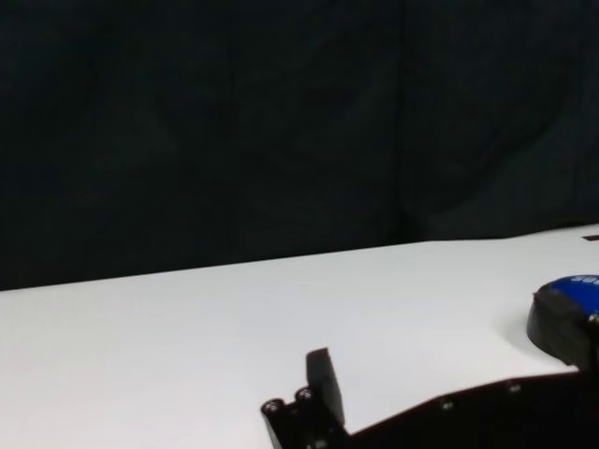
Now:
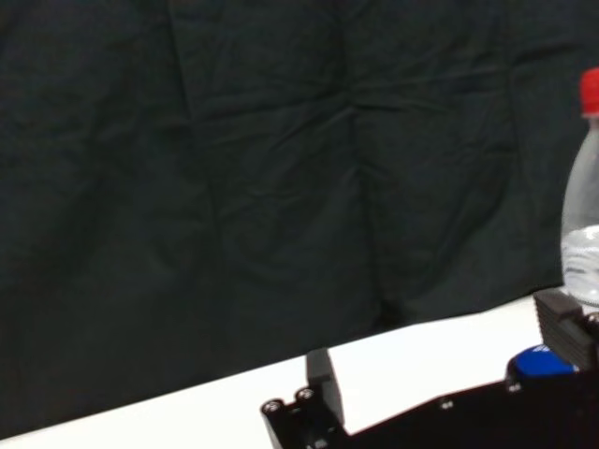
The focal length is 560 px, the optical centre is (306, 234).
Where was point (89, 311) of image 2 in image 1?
[80, 172]
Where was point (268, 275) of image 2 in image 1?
[281, 164]
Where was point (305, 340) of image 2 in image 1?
[312, 241]
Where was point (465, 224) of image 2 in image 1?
[509, 140]
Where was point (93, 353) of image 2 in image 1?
[81, 218]
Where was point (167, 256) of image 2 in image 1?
[172, 124]
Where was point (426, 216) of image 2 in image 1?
[467, 124]
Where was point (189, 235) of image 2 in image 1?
[199, 103]
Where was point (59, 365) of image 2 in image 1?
[43, 225]
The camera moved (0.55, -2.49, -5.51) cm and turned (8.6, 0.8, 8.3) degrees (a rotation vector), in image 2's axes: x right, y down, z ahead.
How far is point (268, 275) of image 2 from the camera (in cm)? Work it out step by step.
Same point in image 1: (281, 164)
Lens distortion: small
Corrected for the turn = (281, 164) rotated by (-8.6, -0.8, -8.3) degrees = (270, 253)
Shift in y = 253 - 275 = -22 px
Pixels from centre = 253 - 234 = 19 px
Depth = (focal length × move down - pixels from centre × move ahead) / shift = (560 × (-2.49) - 19 × (-5.51)) / (-22) = (-1394.4 - (-104.69)) / (-22) = -1289.71 / (-22) = 58.6 cm
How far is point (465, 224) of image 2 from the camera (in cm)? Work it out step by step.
Same point in image 1: (509, 140)
Lens distortion: small
Corrected for the turn = (509, 140) rotated by (-8.6, -0.8, -8.3) degrees = (487, 198)
Shift in y = 198 - 224 = -26 px
Pixels from centre = 198 - 234 = -36 px
Depth = (focal length × move down - pixels from centre × move ahead) / shift = (560 × (-2.49) - (-36) × (-5.51)) / (-26) = (-1394.4 - 198.36) / (-26) = -1592.76 / (-26) = 61.3 cm
